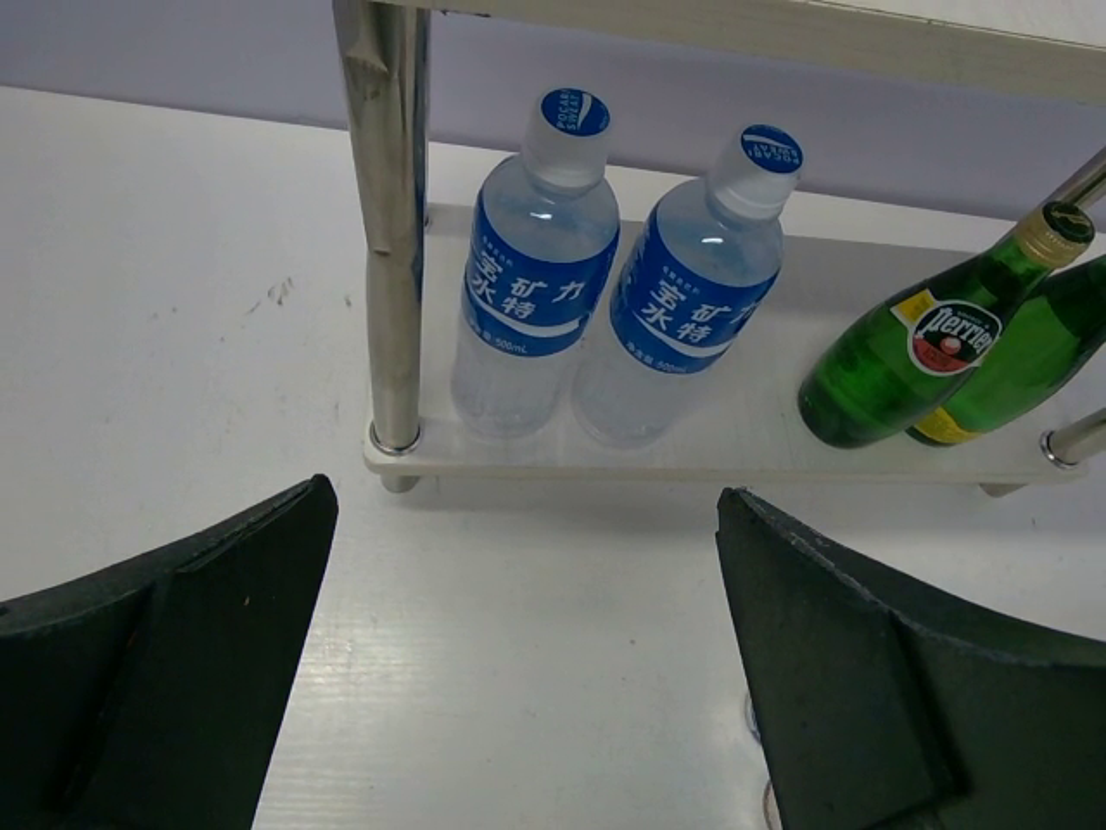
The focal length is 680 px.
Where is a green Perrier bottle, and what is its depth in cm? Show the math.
Pixel: (908, 353)
Opposite edges: (808, 426), (1091, 224)
Apparent span = √((1091 − 808)² + (426 − 224)²) = 348 px
Real span ≈ 18.4 cm
Distance = focal length × real span ÷ apparent span = 680 × 18.4 ÷ 348 = 36.0 cm
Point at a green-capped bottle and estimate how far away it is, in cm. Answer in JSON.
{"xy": [1058, 329], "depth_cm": 35.6}
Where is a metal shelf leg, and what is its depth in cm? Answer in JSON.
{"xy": [382, 38], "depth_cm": 16.7}
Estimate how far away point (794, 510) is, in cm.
48.9
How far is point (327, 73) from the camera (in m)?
0.532
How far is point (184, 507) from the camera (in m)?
0.414
